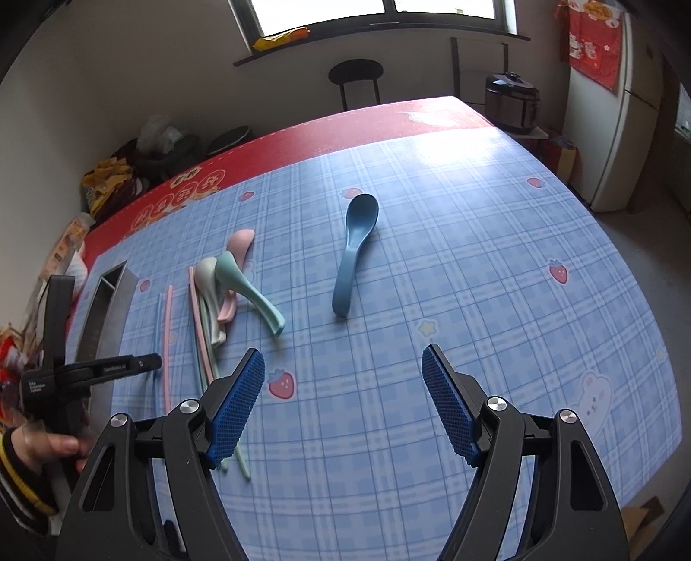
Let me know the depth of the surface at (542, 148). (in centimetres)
About 103.0 centimetres.
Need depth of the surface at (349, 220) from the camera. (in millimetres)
I'd say 292 millimetres.
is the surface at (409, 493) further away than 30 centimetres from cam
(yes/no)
No
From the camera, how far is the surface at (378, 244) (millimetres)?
281 millimetres or so.
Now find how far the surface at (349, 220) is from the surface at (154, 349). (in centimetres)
About 28.9 centimetres.
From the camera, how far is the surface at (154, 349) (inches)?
About 10.7 inches from the camera.
